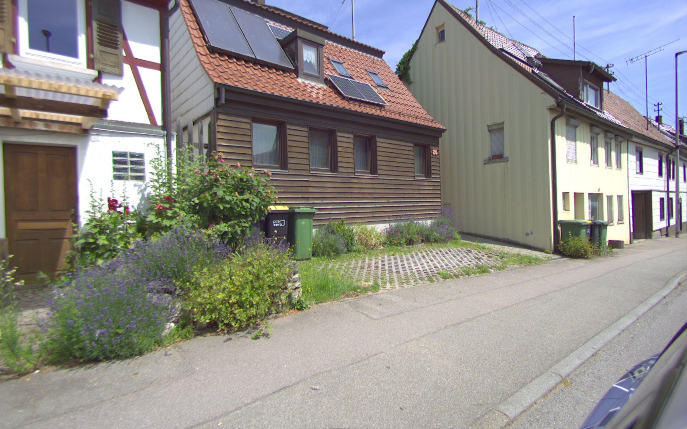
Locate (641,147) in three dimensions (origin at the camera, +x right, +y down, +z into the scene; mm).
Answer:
(14237, -2836, 16728)

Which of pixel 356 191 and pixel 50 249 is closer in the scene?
pixel 50 249

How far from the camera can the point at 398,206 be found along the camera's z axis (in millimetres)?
10296

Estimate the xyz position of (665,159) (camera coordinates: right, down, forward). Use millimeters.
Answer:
(18180, -2740, 19761)

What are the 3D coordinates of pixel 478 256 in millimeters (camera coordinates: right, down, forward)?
(3522, 1125, 8947)

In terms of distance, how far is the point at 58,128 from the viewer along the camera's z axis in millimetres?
5287

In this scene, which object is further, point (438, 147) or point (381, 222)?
point (438, 147)

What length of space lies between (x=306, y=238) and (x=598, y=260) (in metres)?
8.04

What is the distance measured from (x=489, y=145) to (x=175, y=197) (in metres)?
10.6

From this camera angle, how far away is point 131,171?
6.12m

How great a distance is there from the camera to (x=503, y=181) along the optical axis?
465 inches

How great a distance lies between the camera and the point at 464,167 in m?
13.0

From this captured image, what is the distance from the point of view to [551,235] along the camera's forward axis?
422 inches

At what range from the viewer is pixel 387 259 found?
7958 mm

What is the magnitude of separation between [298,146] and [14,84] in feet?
17.0

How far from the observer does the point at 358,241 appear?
28.8 feet

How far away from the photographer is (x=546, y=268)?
8084 mm

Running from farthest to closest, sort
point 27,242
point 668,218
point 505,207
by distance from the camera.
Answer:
point 668,218, point 505,207, point 27,242

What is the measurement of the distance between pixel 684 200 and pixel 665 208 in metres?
6.00

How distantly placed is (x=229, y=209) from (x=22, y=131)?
3467 mm

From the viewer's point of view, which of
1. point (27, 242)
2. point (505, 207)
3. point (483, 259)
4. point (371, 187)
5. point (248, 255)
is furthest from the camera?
point (505, 207)

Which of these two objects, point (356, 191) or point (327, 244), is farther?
point (356, 191)

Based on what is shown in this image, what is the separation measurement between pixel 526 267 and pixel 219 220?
6.78m
